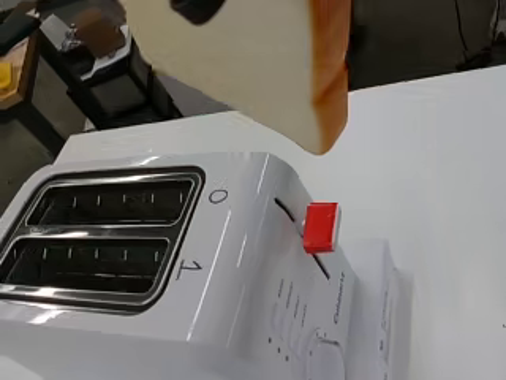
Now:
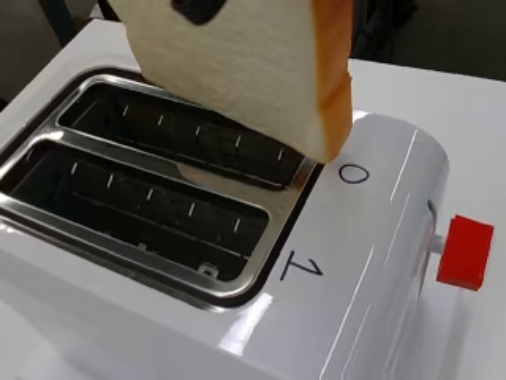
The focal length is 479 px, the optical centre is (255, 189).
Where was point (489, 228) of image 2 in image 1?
[333, 204]
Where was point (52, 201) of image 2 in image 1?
[40, 282]
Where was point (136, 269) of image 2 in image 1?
[90, 305]
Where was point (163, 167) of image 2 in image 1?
[99, 231]
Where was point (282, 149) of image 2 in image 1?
[181, 194]
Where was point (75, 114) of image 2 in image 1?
[39, 215]
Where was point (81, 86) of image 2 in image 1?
[38, 194]
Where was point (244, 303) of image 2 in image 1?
[155, 302]
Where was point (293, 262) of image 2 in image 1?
[183, 266]
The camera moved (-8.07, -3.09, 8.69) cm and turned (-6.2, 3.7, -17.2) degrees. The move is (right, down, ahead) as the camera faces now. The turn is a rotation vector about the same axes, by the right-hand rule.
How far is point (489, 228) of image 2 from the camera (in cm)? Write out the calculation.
In image 1: (333, 204)
Lens distortion: small
Without the rotation = (333, 204) rotated by (6.2, -3.7, 17.2) degrees = (302, 171)
Parallax in x = 302 − 489 = -187 px
Pixels from centre = 302 − 255 = 47 px
Depth = (focal length × move right − pixels from centre × move ahead) ÷ parallax = (479 × (-8.07) − 47 × 8.69) ÷ (-187) = (-3865.53 − 408.43) ÷ (-187) = -4273.96 ÷ (-187) = 22.9 cm
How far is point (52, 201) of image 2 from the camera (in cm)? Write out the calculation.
In image 1: (40, 282)
Lens distortion: small
Without the rotation = (40, 282) rotated by (6.2, -3.7, 17.2) degrees = (-7, 158)
Parallax in x = -7 − 52 = -59 px
Pixels from centre = -7 − 255 = -262 px
Depth = (focal length × move right − pixels from centre × move ahead) ÷ parallax = (479 × (-8.07) − (-262) × 8.69) ÷ (-59) = (-3865.53 − (-2276.78)) ÷ (-59) = -1588.75 ÷ (-59) = 26.9 cm
